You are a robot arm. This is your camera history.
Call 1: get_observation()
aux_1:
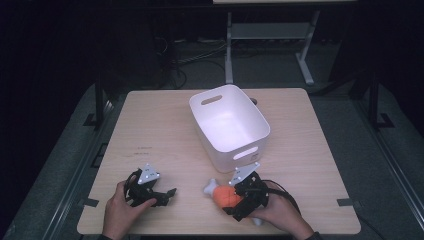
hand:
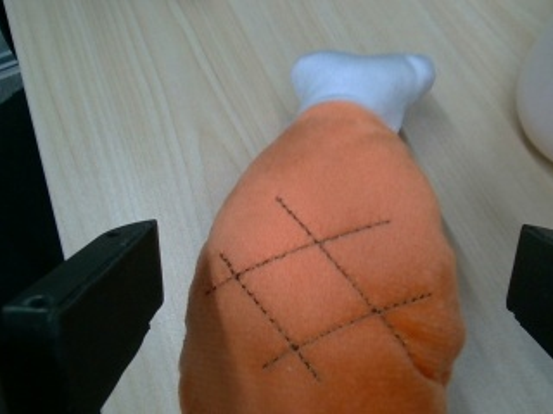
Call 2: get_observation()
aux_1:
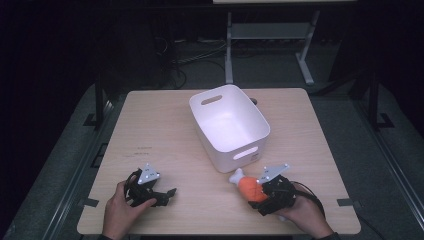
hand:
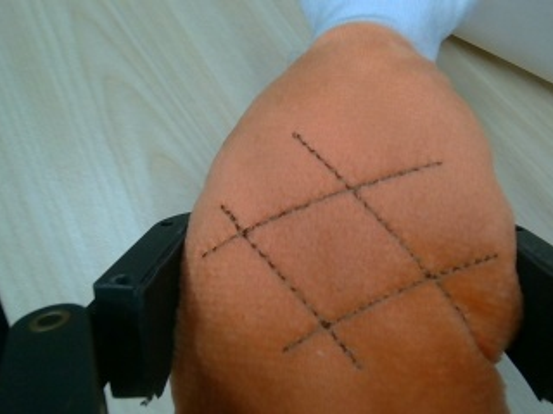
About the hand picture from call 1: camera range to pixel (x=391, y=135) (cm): 11.6
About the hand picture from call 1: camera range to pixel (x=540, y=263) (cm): 7.6
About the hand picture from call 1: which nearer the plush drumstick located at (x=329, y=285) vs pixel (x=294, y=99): plush drumstick located at (x=329, y=285)
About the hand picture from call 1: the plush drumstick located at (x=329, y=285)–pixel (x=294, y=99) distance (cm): 10.2
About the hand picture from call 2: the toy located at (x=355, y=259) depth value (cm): 6.5
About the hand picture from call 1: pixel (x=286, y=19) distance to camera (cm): 18.1
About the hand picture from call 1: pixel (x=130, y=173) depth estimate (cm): 16.3
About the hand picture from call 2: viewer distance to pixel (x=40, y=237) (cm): 14.1
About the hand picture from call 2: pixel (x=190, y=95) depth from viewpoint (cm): 15.5
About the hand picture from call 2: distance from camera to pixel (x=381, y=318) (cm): 6.3
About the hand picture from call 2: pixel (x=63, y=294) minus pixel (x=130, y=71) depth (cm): -2.7
